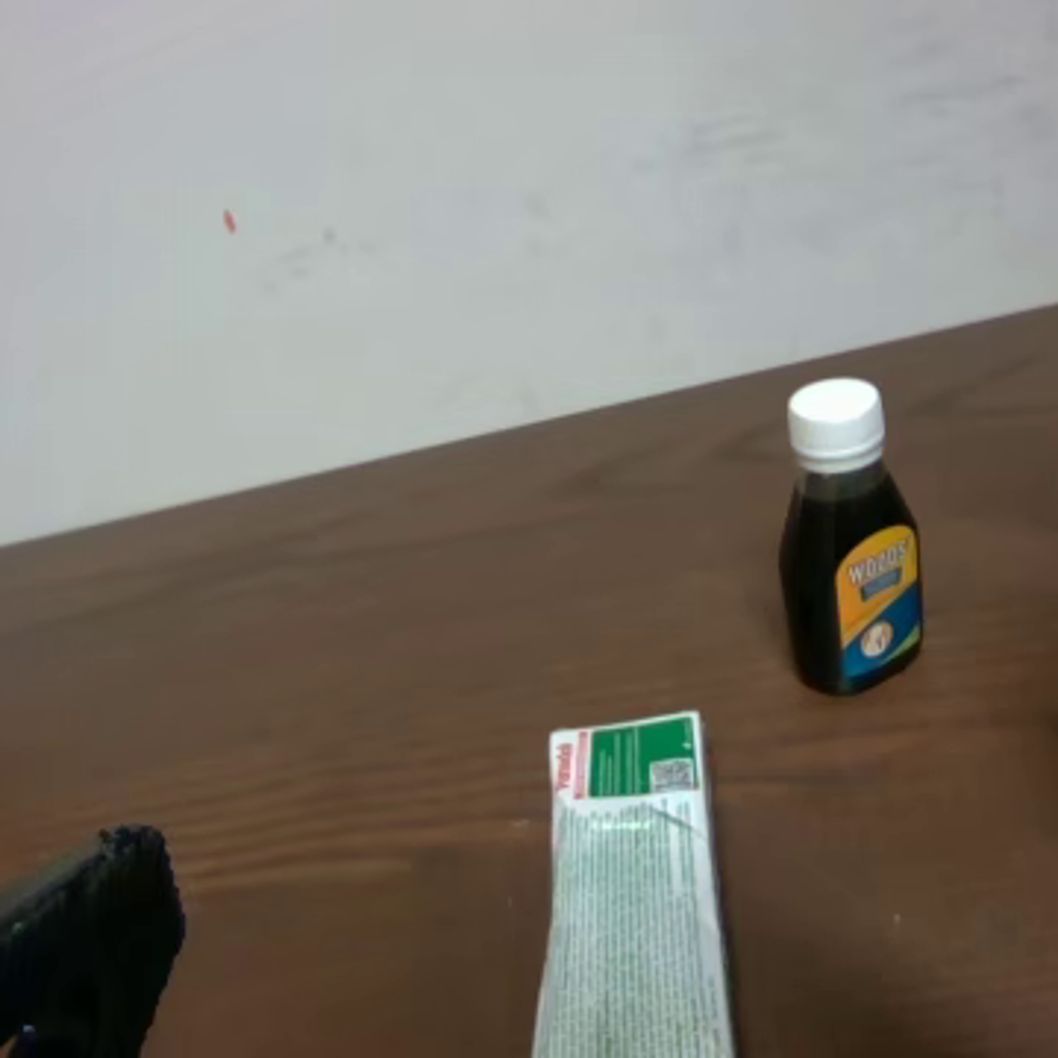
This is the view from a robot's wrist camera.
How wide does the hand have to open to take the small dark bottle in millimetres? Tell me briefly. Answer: 45 millimetres, roughly.
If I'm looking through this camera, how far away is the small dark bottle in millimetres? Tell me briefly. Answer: Approximately 315 millimetres.
